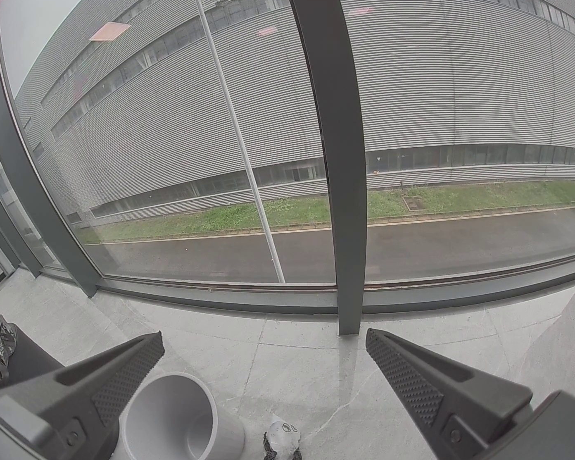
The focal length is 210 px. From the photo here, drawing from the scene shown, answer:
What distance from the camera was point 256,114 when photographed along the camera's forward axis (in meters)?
0.47

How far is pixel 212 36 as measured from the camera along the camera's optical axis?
364mm

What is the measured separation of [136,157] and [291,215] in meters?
0.54

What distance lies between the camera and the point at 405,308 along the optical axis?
65.1cm

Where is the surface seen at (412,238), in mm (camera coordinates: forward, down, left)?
(616, 27, -383)

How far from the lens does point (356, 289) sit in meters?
0.51

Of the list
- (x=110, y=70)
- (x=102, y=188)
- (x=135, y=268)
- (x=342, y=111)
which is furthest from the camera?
(x=135, y=268)

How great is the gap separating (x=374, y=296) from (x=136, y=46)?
1.05 metres

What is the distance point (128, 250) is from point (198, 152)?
2.190 feet

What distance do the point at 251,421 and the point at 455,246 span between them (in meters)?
0.79

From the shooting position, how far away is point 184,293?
2.780 feet

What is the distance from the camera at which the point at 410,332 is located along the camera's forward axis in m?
0.60

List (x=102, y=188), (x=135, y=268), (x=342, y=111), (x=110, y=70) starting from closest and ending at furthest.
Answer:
(x=342, y=111) → (x=110, y=70) → (x=102, y=188) → (x=135, y=268)

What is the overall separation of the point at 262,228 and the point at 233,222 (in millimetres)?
98

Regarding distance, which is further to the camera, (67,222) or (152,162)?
(67,222)

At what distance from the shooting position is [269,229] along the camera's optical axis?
25.75 inches

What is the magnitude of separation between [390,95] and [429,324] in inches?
26.34

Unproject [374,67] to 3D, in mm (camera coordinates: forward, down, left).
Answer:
(382, -347, -198)

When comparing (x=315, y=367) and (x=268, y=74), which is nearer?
(x=268, y=74)

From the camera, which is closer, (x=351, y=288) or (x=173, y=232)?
(x=351, y=288)

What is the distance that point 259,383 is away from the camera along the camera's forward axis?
0.55 m

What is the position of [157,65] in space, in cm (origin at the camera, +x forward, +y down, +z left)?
(40.7, -43.6, 32.8)

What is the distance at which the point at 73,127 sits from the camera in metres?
0.52
